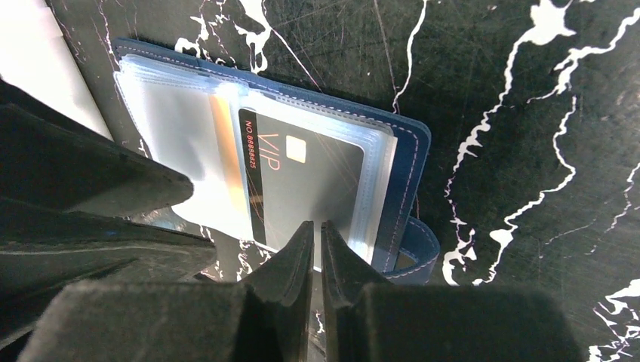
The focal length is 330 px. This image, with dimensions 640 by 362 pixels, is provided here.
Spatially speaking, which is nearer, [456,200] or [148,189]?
[456,200]

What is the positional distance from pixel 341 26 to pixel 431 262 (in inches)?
3.58

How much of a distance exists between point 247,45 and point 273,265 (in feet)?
0.28

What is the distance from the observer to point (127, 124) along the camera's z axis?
0.21 meters

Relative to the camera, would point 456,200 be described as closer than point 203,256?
Yes

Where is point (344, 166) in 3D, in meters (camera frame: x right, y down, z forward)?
(0.009, -0.007, 0.127)

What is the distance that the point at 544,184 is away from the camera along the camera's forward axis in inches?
3.81

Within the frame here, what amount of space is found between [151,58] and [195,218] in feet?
0.31

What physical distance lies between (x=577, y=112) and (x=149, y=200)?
6.57 inches

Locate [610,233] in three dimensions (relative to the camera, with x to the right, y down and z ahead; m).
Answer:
(0.085, 0.014, 0.095)

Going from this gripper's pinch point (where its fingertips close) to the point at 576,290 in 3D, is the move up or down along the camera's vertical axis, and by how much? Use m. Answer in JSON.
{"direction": "down", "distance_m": 0.018}

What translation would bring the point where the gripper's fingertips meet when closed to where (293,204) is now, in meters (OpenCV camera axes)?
(-0.011, -0.010, 0.004)

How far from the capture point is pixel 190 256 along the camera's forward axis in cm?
13.2

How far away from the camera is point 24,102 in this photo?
11.5cm

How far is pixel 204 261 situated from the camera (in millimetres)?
139

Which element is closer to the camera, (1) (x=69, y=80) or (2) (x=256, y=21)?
(2) (x=256, y=21)

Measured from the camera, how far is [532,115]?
0.09m

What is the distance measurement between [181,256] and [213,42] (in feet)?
0.29

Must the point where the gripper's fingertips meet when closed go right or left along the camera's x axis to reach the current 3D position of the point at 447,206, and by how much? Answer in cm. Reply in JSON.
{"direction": "right", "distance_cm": 4.8}

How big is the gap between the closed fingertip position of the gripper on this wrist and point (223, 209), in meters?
0.06

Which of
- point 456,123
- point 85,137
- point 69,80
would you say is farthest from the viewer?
point 69,80

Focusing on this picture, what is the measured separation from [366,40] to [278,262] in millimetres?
72

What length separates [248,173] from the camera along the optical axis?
0.510 ft

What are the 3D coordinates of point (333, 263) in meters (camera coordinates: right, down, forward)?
(0.004, 0.023, 0.094)

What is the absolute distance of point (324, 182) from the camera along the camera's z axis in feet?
0.45

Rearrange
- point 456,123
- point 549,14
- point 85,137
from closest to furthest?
point 549,14 < point 456,123 < point 85,137

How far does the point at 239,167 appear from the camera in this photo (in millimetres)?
155
